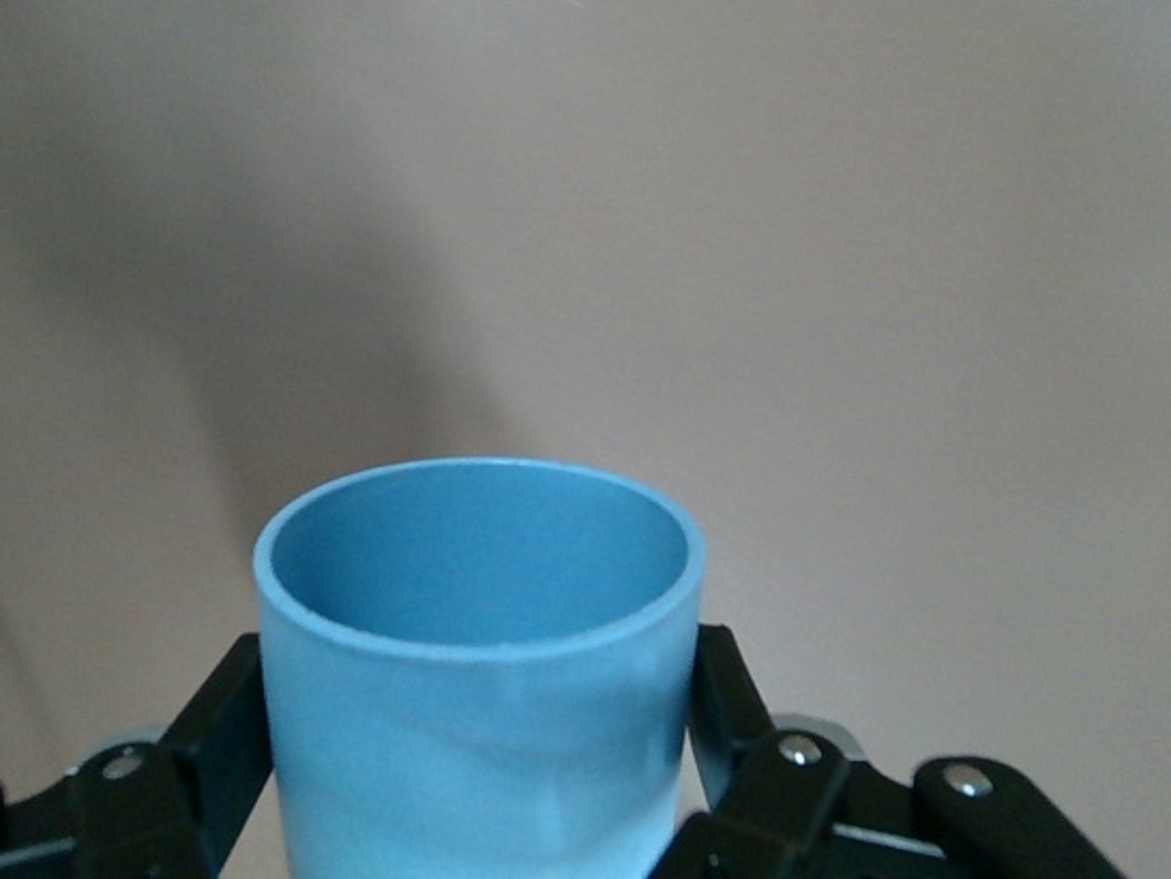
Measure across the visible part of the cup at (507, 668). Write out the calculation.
Real size ≈ 6.8 cm
Endpoints: (264, 668), (689, 668)
Apparent size = 689 - 264 = 425 px
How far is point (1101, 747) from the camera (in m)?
0.30
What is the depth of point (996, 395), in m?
0.30
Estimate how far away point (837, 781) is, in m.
0.10
